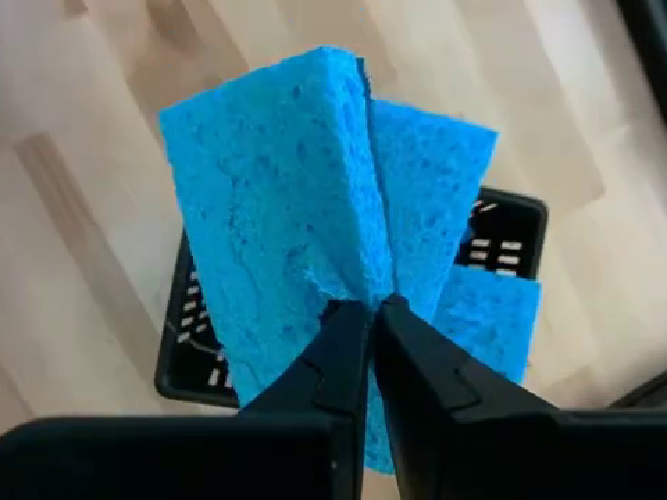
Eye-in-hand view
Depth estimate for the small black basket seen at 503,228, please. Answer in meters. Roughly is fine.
0.21m

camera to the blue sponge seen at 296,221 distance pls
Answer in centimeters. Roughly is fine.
10cm

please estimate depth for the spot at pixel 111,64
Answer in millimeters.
227mm

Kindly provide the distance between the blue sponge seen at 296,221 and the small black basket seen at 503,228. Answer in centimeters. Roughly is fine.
14cm

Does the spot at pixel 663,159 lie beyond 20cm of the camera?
Yes

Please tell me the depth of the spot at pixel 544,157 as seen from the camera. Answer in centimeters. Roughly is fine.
26cm

